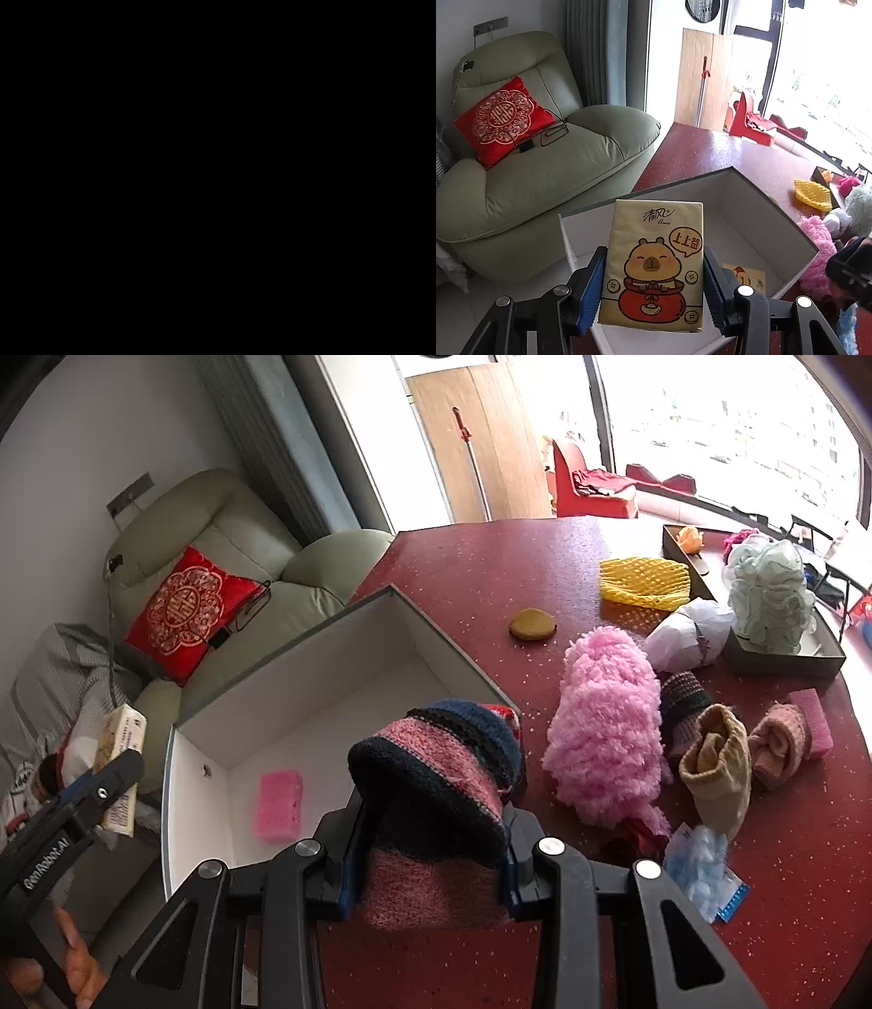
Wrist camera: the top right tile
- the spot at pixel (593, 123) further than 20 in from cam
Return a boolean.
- True
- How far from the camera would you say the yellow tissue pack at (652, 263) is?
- Roughly 3.8 in
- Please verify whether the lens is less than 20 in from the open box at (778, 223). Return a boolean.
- True
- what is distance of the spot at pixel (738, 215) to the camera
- Roughly 13.0 in
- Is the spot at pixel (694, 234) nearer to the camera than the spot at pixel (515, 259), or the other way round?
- The spot at pixel (694, 234)
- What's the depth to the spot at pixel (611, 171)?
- Roughly 28.4 in
